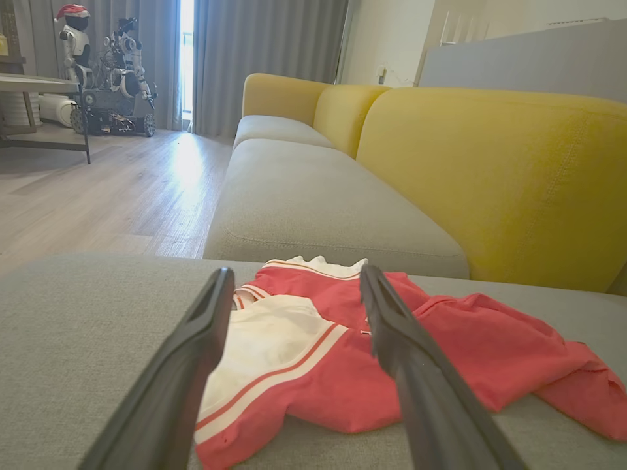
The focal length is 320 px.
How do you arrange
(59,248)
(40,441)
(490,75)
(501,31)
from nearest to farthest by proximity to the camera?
(40,441) → (59,248) → (490,75) → (501,31)

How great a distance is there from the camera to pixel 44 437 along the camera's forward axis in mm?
183

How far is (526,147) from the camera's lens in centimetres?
65.3

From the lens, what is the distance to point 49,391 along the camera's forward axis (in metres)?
0.212

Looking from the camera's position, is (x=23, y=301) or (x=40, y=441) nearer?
(x=40, y=441)

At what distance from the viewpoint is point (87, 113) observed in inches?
100.81

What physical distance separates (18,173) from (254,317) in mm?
2018

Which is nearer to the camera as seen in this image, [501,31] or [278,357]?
[278,357]

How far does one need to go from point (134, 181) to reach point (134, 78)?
1625 millimetres

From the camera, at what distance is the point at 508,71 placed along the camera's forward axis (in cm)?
115.9

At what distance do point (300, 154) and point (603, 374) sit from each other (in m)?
1.132

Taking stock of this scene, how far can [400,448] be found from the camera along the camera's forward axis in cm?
21.7

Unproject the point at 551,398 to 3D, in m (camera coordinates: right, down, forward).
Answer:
(0.204, 0.140, 0.271)

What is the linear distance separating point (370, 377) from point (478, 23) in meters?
1.993

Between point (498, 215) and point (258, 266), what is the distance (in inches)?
21.33

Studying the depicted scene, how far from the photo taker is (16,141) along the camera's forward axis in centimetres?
171.5

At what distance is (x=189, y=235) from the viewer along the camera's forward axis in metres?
1.259

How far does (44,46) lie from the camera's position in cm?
282.8

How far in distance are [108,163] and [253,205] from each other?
5.857ft

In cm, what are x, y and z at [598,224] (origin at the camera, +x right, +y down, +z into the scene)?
(56.1, -2.0, 64.1)

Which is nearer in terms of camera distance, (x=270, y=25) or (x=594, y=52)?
(x=594, y=52)

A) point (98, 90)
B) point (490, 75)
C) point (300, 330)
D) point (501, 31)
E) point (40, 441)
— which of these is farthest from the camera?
point (98, 90)

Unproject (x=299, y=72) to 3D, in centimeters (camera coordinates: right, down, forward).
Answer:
(-14.9, -169.7, 339.1)
